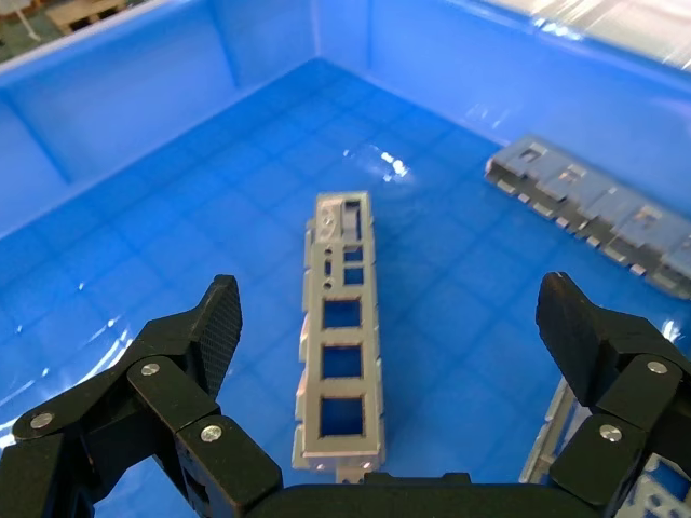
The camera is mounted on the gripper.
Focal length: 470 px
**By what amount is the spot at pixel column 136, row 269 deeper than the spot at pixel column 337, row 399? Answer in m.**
0.076

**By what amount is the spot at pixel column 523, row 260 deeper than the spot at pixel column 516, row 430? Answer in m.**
0.046

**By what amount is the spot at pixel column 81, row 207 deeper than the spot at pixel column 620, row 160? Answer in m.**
0.038

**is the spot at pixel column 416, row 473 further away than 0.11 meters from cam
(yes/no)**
yes

